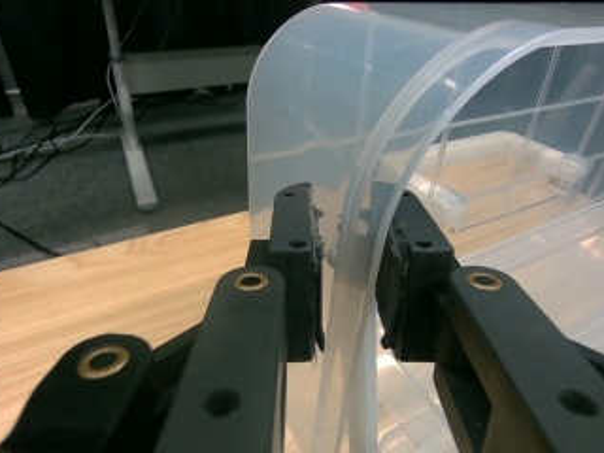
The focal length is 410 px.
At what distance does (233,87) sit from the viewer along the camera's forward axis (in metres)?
2.101

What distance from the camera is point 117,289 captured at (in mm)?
377

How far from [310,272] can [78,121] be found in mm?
2000

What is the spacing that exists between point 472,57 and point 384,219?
0.038 meters

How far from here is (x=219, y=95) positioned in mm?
2135

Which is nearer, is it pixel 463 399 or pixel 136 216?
pixel 463 399

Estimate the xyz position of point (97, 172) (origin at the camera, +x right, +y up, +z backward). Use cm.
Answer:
(-77.3, 20.3, -156.1)

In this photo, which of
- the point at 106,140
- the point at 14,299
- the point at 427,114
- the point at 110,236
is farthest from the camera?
the point at 106,140

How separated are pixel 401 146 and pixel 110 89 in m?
1.743

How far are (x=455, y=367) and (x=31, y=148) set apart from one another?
191.7 centimetres

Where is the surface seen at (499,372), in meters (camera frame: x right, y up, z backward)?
(0.027, -0.020, -0.055)

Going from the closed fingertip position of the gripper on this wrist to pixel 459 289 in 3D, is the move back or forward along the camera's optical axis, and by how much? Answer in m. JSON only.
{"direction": "back", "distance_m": 0.042}

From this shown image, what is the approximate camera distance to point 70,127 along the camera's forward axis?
1.743m

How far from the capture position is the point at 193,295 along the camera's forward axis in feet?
1.251

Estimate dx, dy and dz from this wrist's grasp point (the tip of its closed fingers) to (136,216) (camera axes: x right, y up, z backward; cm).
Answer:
(-57.3, 4.3, -129.3)

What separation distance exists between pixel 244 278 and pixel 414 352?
0.040m

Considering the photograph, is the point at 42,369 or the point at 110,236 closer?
the point at 42,369

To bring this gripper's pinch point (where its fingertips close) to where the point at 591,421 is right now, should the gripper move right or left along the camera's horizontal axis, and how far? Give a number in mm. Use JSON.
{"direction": "right", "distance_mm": 21}

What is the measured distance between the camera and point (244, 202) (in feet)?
4.946

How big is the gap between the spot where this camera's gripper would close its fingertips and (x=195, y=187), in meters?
1.505

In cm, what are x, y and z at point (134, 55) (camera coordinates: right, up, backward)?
(-59.6, 61.0, -147.0)

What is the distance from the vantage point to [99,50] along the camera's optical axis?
5.583 feet

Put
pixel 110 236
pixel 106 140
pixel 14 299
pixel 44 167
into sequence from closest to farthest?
1. pixel 14 299
2. pixel 110 236
3. pixel 44 167
4. pixel 106 140

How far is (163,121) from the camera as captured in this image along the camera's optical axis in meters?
1.889

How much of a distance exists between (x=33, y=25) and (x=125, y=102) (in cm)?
47.7

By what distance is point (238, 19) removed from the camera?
1700mm
